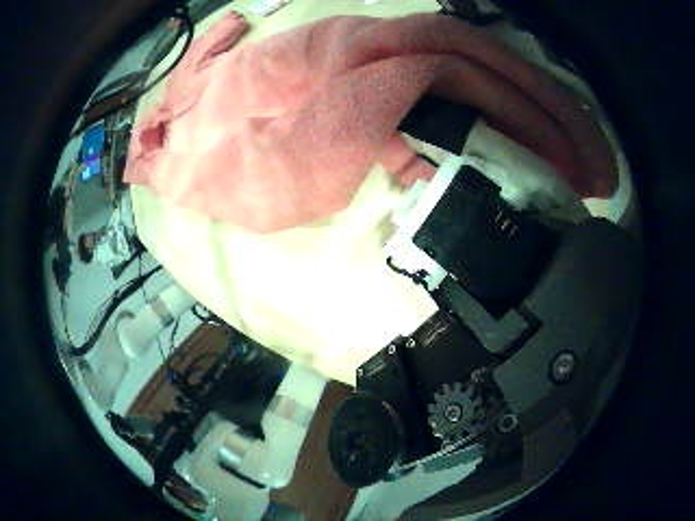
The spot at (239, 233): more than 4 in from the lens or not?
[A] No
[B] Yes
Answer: [B]
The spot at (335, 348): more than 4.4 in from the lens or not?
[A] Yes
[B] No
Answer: [A]
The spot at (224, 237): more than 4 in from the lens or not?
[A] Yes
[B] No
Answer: [A]
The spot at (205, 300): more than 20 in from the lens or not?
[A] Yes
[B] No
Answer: [B]
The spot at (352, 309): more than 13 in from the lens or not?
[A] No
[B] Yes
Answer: [A]
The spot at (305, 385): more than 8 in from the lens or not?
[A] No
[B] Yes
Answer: [B]
